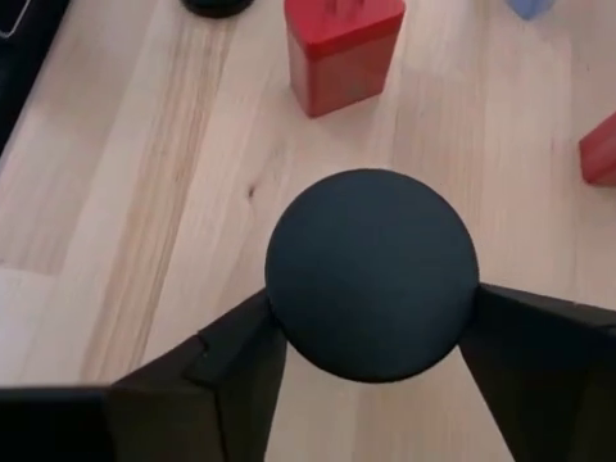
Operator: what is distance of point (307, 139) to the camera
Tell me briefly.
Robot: Looks like 21.0 centimeters.
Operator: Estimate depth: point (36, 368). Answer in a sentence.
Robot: Its depth is about 17.9 centimeters.
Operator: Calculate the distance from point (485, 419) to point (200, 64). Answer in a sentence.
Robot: I'd say 21.9 centimeters.
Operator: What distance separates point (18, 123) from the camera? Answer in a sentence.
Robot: Point (18, 123) sits about 21.6 centimeters away.
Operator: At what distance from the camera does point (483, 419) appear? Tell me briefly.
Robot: Roughly 16.9 centimeters.
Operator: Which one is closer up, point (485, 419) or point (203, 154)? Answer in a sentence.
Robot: I'd say point (485, 419).
